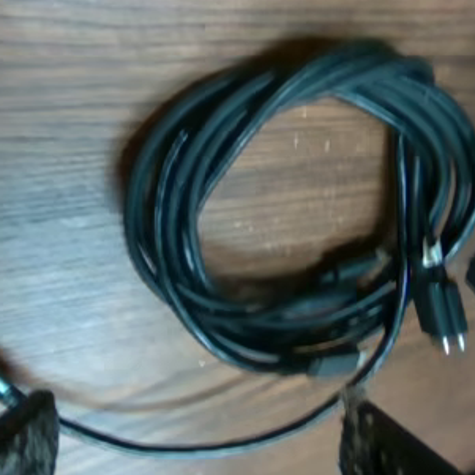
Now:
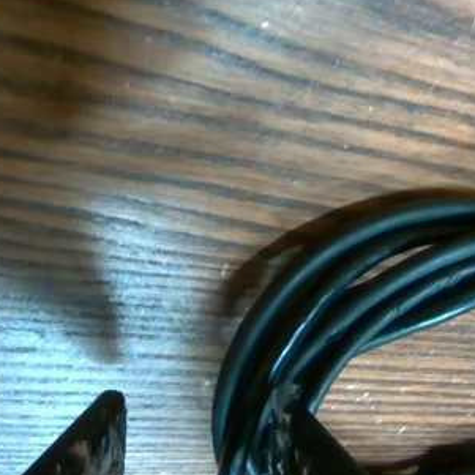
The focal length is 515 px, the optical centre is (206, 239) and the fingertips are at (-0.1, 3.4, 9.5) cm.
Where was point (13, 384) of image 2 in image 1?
[9, 264]
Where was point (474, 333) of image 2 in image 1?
[310, 168]
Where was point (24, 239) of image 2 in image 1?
out of view
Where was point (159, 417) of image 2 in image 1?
[111, 270]
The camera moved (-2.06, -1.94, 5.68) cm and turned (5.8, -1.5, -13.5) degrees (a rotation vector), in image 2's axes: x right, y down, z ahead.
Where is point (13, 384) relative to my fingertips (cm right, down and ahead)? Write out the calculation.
Match in image 1: (9, 264)
Lens distortion: small
Without the rotation = (9, 264) rotated by (-5.8, 1.5, 13.5) degrees = (17, 271)
Parallax in y = 271 − 384 = -113 px
Pixels from centre = 271 − 239 = 32 px
Depth = (focal length × move down − pixels from centre × move ahead) / parallax = (515 × (-1.94) − 32 × 5.68) / (-113) = (-999.1 − 181.76) / (-113) = -1180.86 / (-113) = 10.5 cm
Right of the camera = (x − centre x) × depth / focal length = (13 − 206) × 10.5 / 515 = -3.9 cm
Down from the camera = (y − centre y) × depth / focal length = (384 − 239) × 10.5 / 515 = 3.0 cm
From the fingertips = (right, down, depth) − fingertips = (-3.9, 3.0, 10.5) − (-0.1, 3.4, 9.5) = (-3.8, -0.4, 1.0) cm
Would closing now pinch that exact spot? maybe
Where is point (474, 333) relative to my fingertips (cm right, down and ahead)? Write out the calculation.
Match in image 1: (310, 168)
Lens distortion: small
Without the rotation = (310, 168) rotated by (-5.8, 1.5, 13.5) degrees = (331, 248)
Parallax in x = 331 − 474 = -143 px
Pixels from centre = 331 − 206 = 125 px
Depth = (focal length × move right − pixels from centre × move ahead) / parallax = (515 × (-2.06) − 125 × 5.68) / (-143) = (-1060.9 − 710) / (-143) = -1770.9 / (-143) = 12.4 cm
Right of the camera = (x − centre x) × depth / focal length = (474 − 206) × 12.4 / 515 = 6.5 cm
Down from the camera = (y − centre y) × depth / focal length = (333 − 239) × 12.4 / 515 = 2.3 cm
From the fingertips = (right, down, depth) − fingertips = (6.5, 2.3, 12.4) − (-0.1, 3.4, 9.5) = (6.6, -1.1, 2.9) cm
Would closing now pinch that exact spot? no
